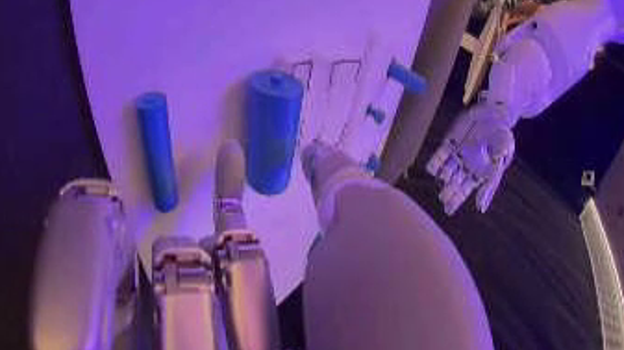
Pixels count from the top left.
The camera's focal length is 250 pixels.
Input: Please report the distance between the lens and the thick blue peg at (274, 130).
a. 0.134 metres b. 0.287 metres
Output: a
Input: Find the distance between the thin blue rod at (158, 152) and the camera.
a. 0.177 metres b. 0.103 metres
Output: b
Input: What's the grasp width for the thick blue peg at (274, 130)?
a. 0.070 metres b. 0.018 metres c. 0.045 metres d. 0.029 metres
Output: d
